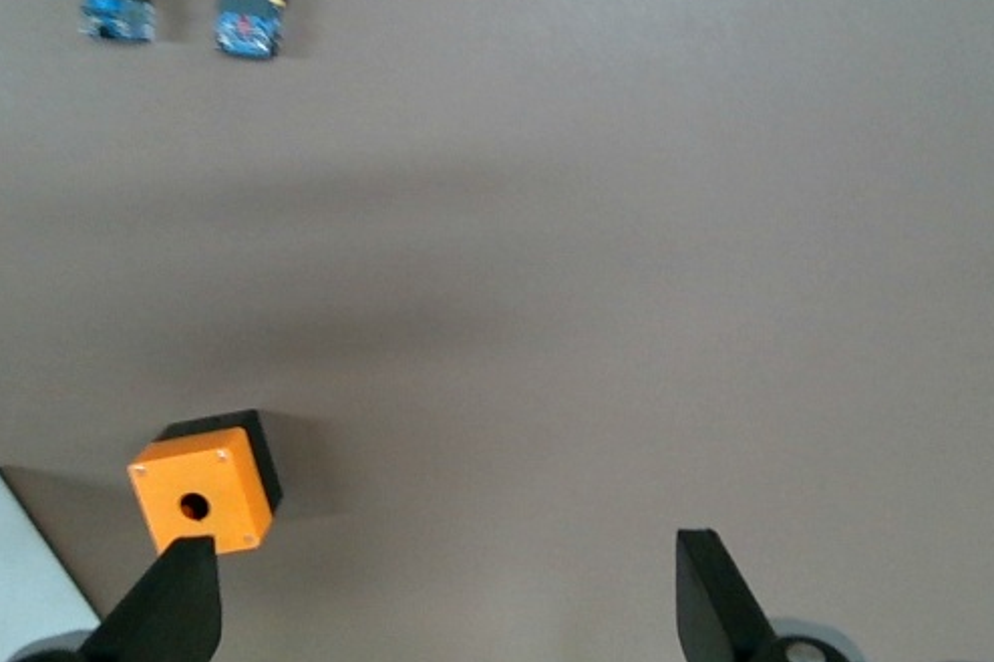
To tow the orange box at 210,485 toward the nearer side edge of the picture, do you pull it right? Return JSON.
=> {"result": "no"}
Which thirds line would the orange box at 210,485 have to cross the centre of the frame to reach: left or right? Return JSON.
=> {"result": "right"}
